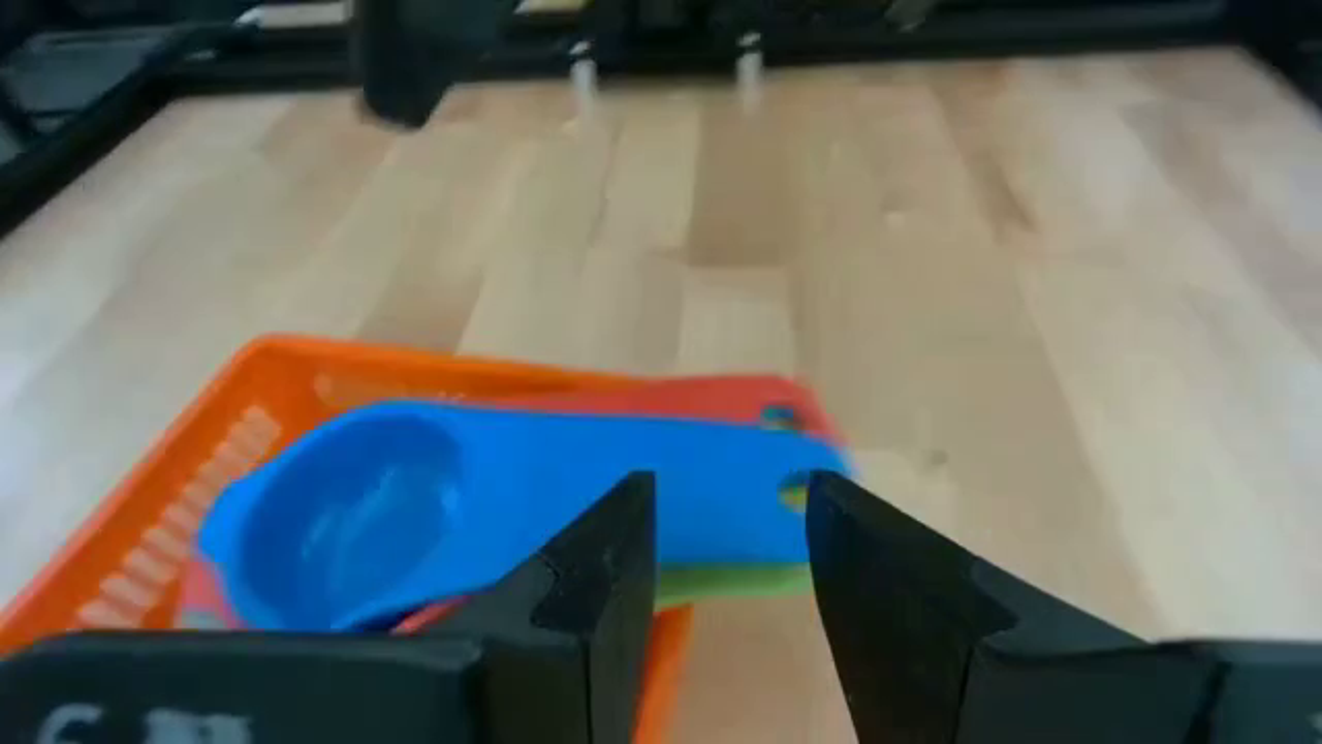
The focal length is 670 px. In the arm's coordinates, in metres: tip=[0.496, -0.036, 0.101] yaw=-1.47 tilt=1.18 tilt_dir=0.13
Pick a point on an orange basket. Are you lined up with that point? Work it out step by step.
Orange basket: pixel (292, 381)
Spot straight below the gripper: (729, 560)
Gap right in the picture ≈ -0.132 m
Gap up in the picture ≈ 0.086 m
Picture right, in the arm's axes = (cos(yaw), sin(yaw)) = (cos(-1.47), sin(-1.47)) = (0.101, -0.995)
Picture up, in the arm's axes = (-sin(yaw), cos(yaw)) = (0.995, 0.101)
Move = gap right * picture right + gap up * picture up = -0.132 * (0.101, -0.995) + 0.086 * (0.995, 0.101) = (0.072, 0.140) m
New position = tip + move = (0.496, -0.036) + (0.072, 0.140) = (0.568, 0.104) m
Length of the move = sqrt(0.072^2 + 0.140^2) = 0.157 m
Lined up (within 0.02 m)? 0.157 >= 0.02, so no
